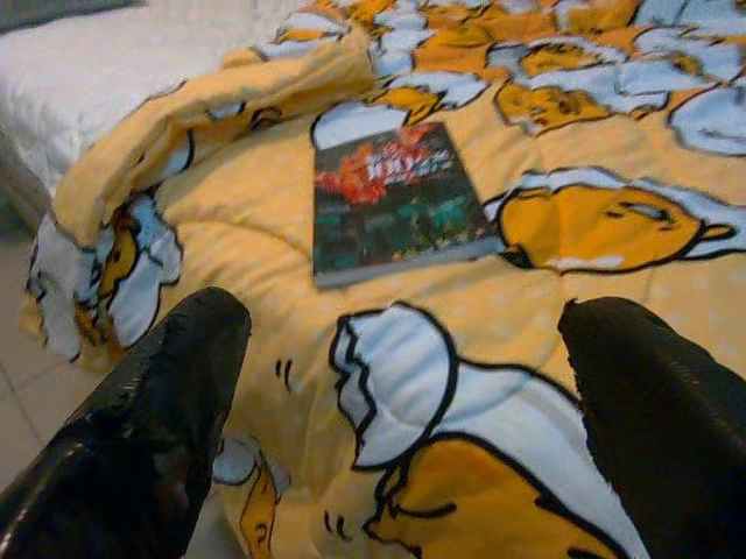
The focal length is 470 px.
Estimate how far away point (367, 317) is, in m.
0.317
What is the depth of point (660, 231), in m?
0.337
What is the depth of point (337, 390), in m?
0.313
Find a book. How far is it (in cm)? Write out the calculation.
Pixel: (389, 202)
Endpoints: (315, 218), (473, 185)
Size in pixels = sqrt((473 - 315)^2 + (218 - 185)^2) = 161 px
Actual size ≈ 13.4 cm
Distance from the camera = focal length * actual size / size in pixels = 470 * 13.4 / 161 = 39.1 cm
